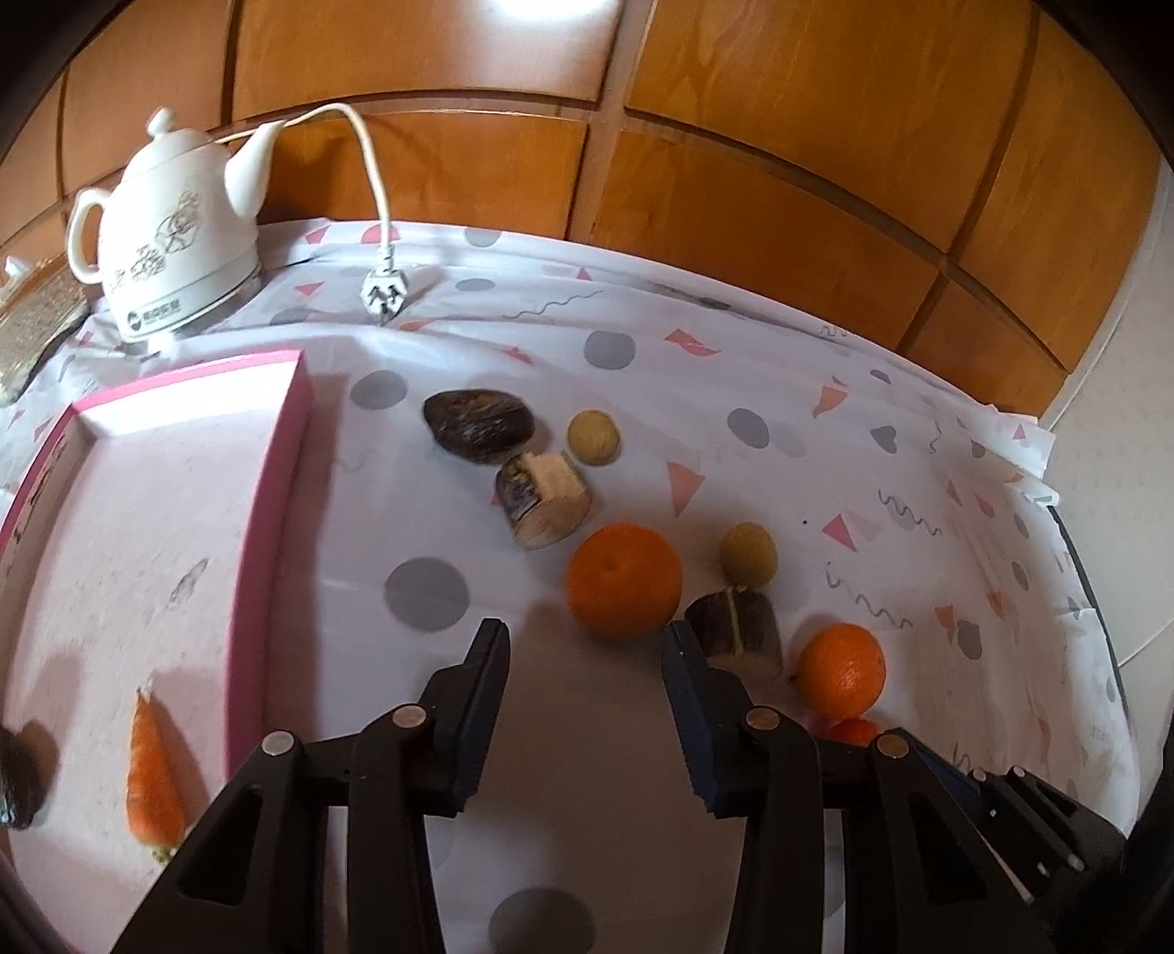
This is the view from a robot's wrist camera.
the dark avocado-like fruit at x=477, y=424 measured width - 4.7 centimeters
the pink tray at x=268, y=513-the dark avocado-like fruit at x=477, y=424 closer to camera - The pink tray
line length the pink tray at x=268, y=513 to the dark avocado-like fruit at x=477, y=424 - 9.0 centimeters
